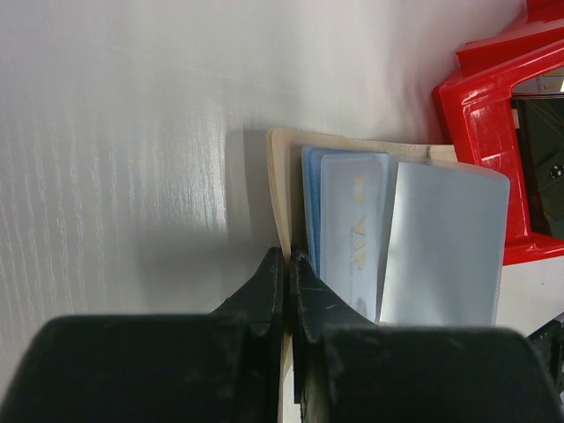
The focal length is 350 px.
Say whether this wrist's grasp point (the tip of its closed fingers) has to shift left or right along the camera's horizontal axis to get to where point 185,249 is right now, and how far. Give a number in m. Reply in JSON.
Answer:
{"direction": "left", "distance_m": 0.040}

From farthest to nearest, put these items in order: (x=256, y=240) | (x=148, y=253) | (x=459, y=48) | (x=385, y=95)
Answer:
(x=459, y=48), (x=385, y=95), (x=256, y=240), (x=148, y=253)

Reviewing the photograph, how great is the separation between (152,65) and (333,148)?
8.1 cm

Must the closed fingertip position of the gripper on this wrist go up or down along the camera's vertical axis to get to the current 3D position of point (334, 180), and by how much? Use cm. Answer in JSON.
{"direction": "up", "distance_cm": 3.2}

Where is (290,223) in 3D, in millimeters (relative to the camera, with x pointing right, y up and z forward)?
(1, -4, 134)

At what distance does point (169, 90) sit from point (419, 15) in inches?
5.75

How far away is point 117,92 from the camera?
111 mm

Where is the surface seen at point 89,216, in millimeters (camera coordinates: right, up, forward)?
(-65, -1, 112)

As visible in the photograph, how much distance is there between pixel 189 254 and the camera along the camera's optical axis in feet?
0.44

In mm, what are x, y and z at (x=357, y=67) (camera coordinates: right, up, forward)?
(34, 70, 166)

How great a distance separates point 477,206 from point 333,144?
69mm

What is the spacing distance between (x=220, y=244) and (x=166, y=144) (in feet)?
0.15

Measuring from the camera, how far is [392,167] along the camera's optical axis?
16.8 centimetres

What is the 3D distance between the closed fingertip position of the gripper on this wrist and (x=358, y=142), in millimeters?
65

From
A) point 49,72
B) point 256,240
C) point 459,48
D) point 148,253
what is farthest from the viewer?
point 459,48

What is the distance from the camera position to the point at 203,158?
13.1 centimetres

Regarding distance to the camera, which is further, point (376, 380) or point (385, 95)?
point (385, 95)

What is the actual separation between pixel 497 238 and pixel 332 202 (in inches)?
2.99

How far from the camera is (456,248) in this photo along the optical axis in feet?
0.52

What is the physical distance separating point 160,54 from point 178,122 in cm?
2.3

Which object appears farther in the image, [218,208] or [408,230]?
[408,230]

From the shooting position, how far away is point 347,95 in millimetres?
166

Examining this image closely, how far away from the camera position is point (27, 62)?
0.10m

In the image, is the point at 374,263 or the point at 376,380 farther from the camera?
the point at 374,263

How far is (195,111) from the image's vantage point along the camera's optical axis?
126 mm

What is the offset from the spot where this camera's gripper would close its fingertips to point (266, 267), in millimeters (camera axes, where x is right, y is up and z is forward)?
(-8, 1, -33)

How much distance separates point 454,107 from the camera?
17.7cm
